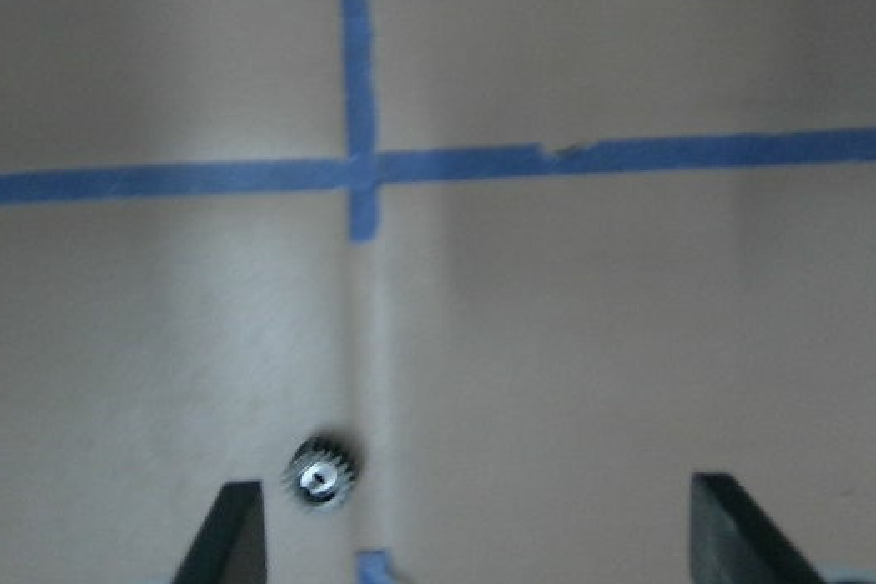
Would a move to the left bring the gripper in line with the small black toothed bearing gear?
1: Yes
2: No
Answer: 1
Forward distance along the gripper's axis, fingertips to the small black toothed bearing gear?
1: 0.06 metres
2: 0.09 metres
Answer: 2
